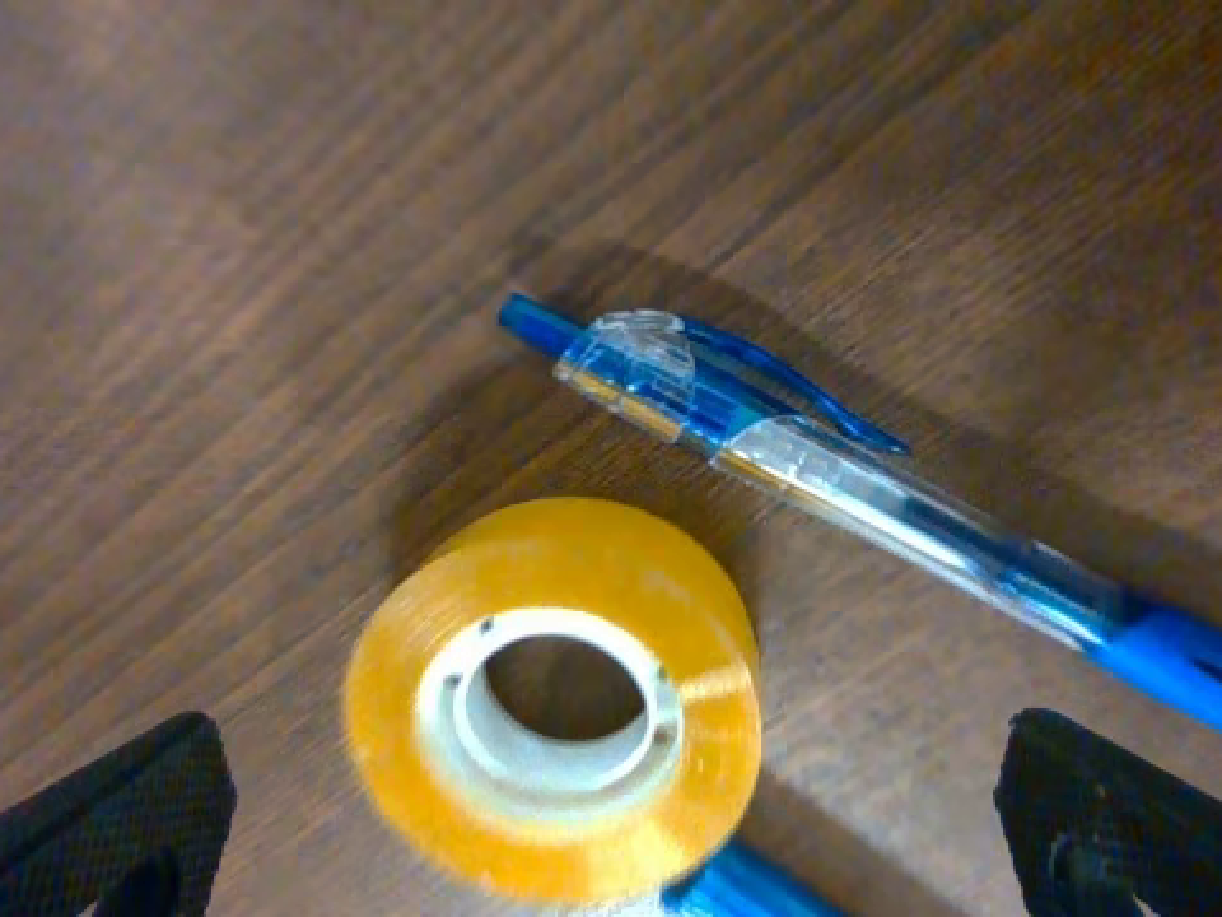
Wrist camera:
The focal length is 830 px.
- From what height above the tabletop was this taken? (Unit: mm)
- The lens's height over the tabletop is 115mm.
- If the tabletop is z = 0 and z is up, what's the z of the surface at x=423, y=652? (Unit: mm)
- The surface at x=423, y=652 is 21mm above the tabletop.
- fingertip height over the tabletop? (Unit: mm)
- The tool tip's height over the tabletop is 32mm.
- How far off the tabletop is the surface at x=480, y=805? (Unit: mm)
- The surface at x=480, y=805 is 20mm above the tabletop.
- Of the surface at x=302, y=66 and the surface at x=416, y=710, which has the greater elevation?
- The one that's higher is the surface at x=416, y=710.
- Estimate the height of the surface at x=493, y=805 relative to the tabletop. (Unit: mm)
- The surface at x=493, y=805 is 20mm above the tabletop.
